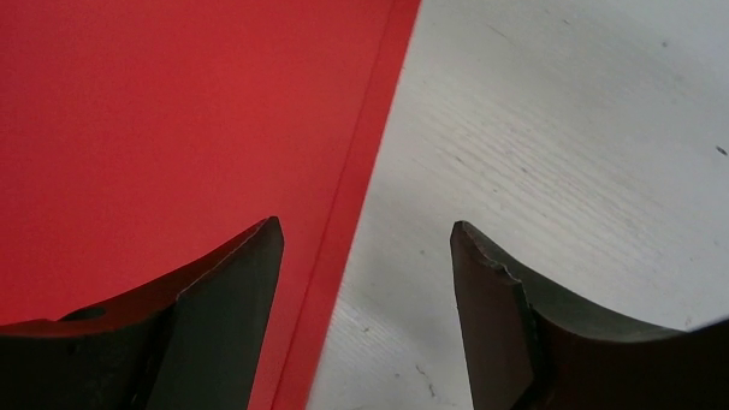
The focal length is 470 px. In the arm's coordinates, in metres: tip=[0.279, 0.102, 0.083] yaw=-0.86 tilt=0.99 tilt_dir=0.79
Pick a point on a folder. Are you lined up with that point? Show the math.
Folder: at (181, 64)
Spot straight below the gripper: (389, 230)
Error right in the picture ≈ -0.101 m
Error up in the picture ≈ 0.079 m
Picture right, in the arm's axes = (cos(yaw), sin(yaw)) = (cos(-0.86), sin(-0.86)) = (0.652, -0.758)
Picture up, in the arm's axes = (-sin(yaw), cos(yaw)) = (0.758, 0.652)
Move = error right × picture right + error up × picture up = -0.101 × (0.652, -0.758) + 0.079 × (0.758, 0.652) = (-0.006, 0.128) m
Target = tip + move = (0.279, 0.102) + (-0.006, 0.128) = (0.273, 0.230) m
Distance to move = √((-0.006)² + 0.128²) = 0.128 m
Lined up (within 0.02 m)? 0.128 ≥ 0.02, so no
